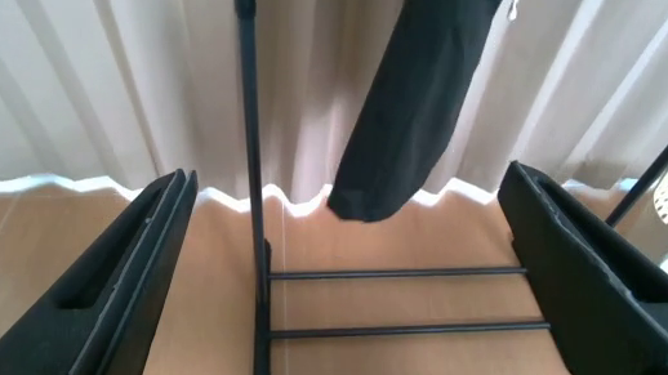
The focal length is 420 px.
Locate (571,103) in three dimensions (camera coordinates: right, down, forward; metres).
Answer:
(0.663, -0.235, 1.209)

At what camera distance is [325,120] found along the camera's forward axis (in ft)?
3.690

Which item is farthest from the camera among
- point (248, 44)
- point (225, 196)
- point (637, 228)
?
point (225, 196)

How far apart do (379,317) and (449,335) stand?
0.579 ft

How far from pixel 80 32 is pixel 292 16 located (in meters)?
0.482

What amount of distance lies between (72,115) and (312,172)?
66.4 centimetres

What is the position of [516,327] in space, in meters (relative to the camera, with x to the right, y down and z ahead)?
(0.457, 0.353, 1.069)

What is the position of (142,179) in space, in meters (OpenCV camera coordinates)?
(-0.582, -0.025, 1.254)

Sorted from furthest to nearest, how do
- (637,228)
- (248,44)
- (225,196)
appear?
(225,196)
(637,228)
(248,44)

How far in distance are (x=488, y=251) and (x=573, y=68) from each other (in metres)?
0.544

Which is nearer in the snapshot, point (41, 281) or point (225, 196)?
point (41, 281)

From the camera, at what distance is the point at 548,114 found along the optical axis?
124.8cm

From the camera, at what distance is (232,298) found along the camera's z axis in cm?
107.1

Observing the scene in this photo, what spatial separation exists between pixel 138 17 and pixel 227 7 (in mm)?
193

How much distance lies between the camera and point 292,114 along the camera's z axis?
3.519 ft

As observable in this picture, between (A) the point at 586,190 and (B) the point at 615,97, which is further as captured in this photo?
(A) the point at 586,190

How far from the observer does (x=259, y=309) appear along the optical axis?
3.332 feet

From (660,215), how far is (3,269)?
165.0 cm

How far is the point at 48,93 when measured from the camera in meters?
1.035

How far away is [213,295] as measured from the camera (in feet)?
3.519

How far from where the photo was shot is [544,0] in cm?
97.7

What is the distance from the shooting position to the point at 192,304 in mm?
1051
